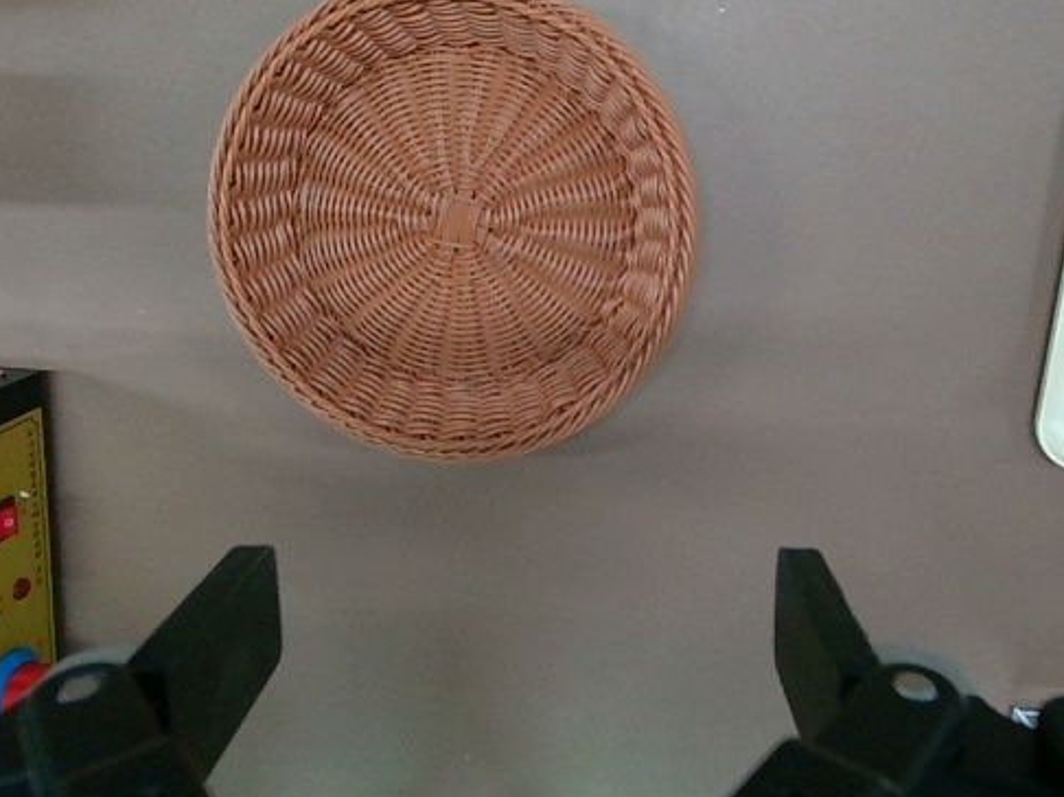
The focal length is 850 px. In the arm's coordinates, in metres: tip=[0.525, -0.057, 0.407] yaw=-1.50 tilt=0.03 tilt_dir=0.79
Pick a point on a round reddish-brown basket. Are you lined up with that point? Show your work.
Round reddish-brown basket: pixel (452, 211)
Spot straight below the gripper: (587, 284)
Gap right in the picture ≈ -0.086 m
Gap up in the picture ≈ 0.048 m
Picture right, in the arm's axes = (cos(yaw), sin(yaw)) = (cos(-1.50), sin(-1.50)) = (0.071, -0.997)
Picture up, in the arm's axes = (-sin(yaw), cos(yaw)) = (0.997, 0.071)
Move = gap right × picture right + gap up × picture up = -0.086 × (0.071, -0.997) + 0.048 × (0.997, 0.071) = (0.042, 0.089) m
New position = tip + move = (0.525, -0.057) + (0.042, 0.089) = (0.567, 0.032) m
Distance to move = √(0.042² + 0.089²) = 0.098 m
Lined up (within 0.02 m)? 0.098 ≥ 0.02, so no
